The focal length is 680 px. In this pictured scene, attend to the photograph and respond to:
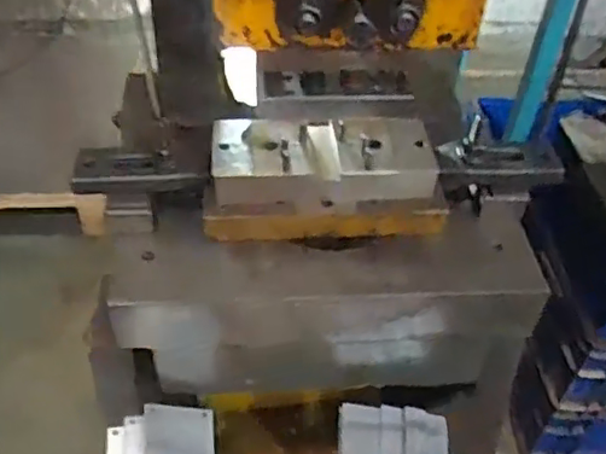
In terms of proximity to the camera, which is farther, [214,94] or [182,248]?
[214,94]

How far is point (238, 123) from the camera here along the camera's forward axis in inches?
23.41

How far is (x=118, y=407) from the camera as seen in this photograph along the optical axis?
0.698m

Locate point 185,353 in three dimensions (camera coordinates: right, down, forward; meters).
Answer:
(-0.101, 0.108, 0.587)

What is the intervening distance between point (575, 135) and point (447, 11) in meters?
0.648

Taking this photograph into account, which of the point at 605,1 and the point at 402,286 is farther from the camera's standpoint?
the point at 605,1

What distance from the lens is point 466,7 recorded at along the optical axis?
42.2 centimetres

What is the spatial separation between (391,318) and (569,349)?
60.0cm

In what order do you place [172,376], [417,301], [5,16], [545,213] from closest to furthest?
[417,301] → [172,376] → [545,213] → [5,16]

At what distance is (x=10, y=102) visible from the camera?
1312 millimetres

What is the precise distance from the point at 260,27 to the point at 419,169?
204 millimetres

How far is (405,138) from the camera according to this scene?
23.33 inches

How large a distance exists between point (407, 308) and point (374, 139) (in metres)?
0.150

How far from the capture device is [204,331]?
577 mm

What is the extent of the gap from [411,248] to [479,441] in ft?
1.011

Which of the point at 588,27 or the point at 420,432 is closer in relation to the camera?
the point at 420,432

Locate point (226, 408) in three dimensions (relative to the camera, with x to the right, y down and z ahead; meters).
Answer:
(-0.126, 0.299, 1.122)

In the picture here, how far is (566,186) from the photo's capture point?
96.9 centimetres

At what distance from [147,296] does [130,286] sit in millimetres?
17

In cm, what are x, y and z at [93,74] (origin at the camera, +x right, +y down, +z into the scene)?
(-55.2, -40.2, 180.7)

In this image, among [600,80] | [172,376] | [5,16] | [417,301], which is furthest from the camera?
[600,80]

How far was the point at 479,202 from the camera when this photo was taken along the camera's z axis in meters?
0.616

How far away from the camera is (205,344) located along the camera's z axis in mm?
589
